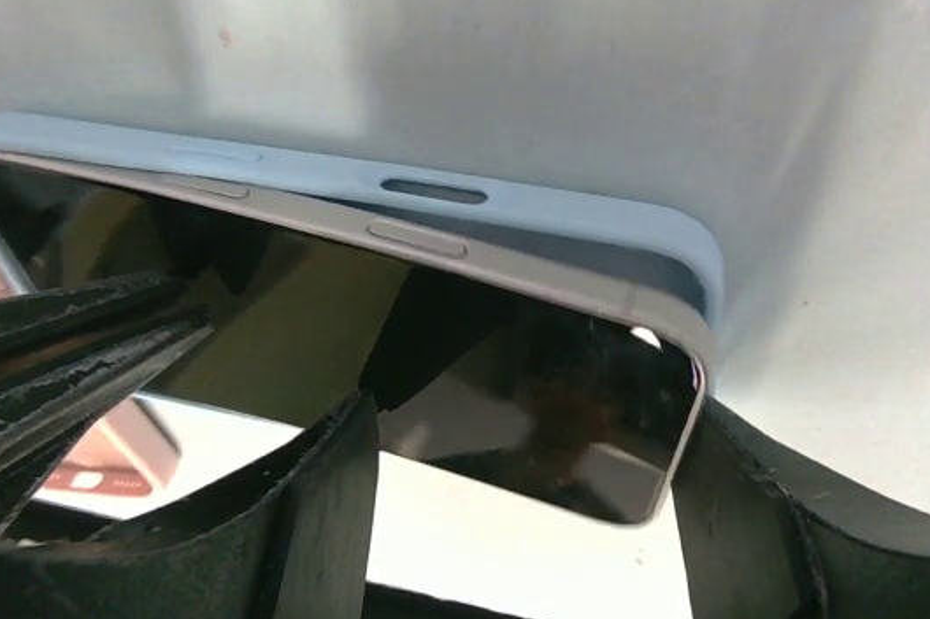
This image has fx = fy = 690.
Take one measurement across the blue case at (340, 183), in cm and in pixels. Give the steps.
Physical span: about 12.8 cm
Edge pixels: (61, 117), (722, 274)
Span in the image = sqrt((722 - 61)^2 + (274 - 117)^2) = 679 px
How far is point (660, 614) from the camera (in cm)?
23.3
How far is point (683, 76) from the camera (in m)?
0.105
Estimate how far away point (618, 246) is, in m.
0.118
